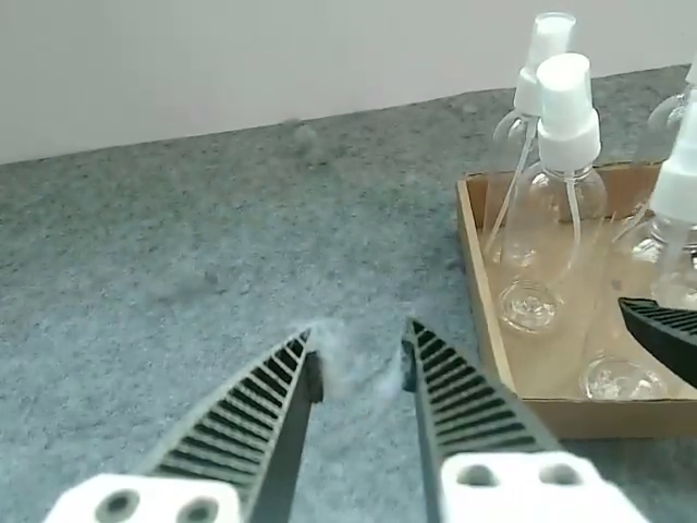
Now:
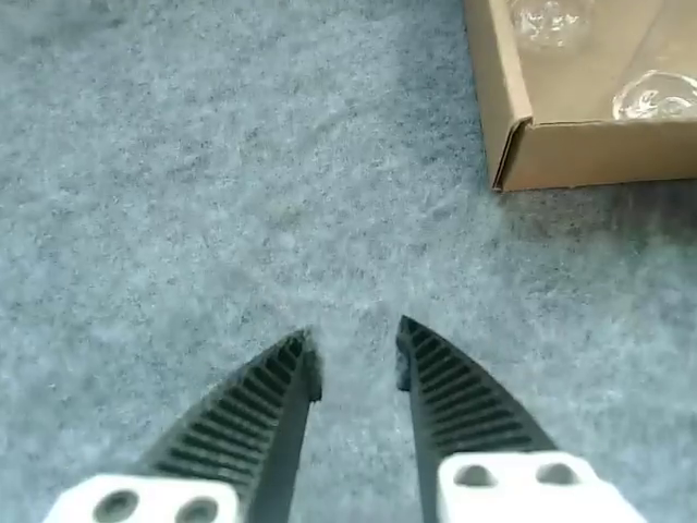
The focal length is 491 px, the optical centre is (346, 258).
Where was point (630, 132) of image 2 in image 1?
[585, 408]
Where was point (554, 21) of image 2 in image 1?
[535, 310]
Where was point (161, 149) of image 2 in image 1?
hidden
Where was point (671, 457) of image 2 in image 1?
out of view
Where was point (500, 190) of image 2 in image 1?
hidden
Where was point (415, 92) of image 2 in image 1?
hidden
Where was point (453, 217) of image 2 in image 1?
hidden
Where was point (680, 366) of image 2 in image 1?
out of view
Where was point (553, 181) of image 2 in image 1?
hidden
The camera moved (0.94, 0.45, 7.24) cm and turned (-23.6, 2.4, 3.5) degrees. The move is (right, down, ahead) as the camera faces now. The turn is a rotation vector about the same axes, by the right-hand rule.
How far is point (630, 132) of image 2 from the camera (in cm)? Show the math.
Same point in image 1: (585, 408)
Lens distortion: small
Without the rotation = (585, 408) rotated by (23.6, -2.4, -3.5) degrees = (555, 187)
Parallax in x = 555 − 630 = -75 px
Pixels from centre = 555 − 346 = 209 px
Depth = (focal length × move right − pixels from centre × move ahead) ÷ parallax = (491 × 0.94 − 209 × 7.24) ÷ (-75) = (461.54 − 1513.16) ÷ (-75) = -1051.62 ÷ (-75) = 14.0 cm
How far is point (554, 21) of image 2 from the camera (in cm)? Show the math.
Same point in image 1: (535, 310)
Lens distortion: small
Without the rotation = (535, 310) rotated by (23.6, -2.4, -3.5) degrees = (516, 92)
Parallax in y = 92 − 21 = 71 px
Pixels from centre = 92 − 258 = -166 px
Depth = (focal length × move down − pixels from centre × move ahead) ÷ parallax = (491 × 0.45 − (-166) × 7.24) ÷ 71 = (220.95 − (-1201.84)) ÷ 71 = 1422.79 ÷ 71 = 20.0 cm
